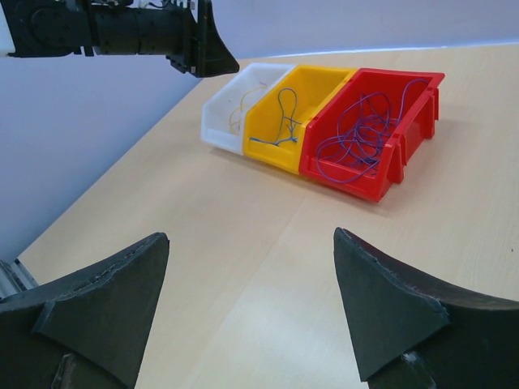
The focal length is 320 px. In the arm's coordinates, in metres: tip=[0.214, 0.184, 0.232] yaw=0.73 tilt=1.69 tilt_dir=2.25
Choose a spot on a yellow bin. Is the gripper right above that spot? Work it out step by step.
Yellow bin: at (276, 121)
Where the gripper would land: (346, 380)
Offset right in the image: about -0.029 m
Offset up in the image: about 0.383 m
Image right, in the arm's axes = (cos(yaw), sin(yaw)) = (cos(0.73), sin(0.73)) = (0.745, 0.667)
Image up, in the arm's axes = (-sin(yaw), cos(yaw)) = (-0.667, 0.745)
Move = offset right * image right + offset up * image up = -0.029 * (0.745, 0.667) + 0.383 * (-0.667, 0.745) = (-0.277, 0.266) m
New position = tip + move = (0.214, 0.184) + (-0.277, 0.266) = (-0.063, 0.450) m
Distance to move = sqrt((-0.277)^2 + 0.266^2) = 0.384 m
Lined up (within 0.02 m)? 0.384 >= 0.02, so no
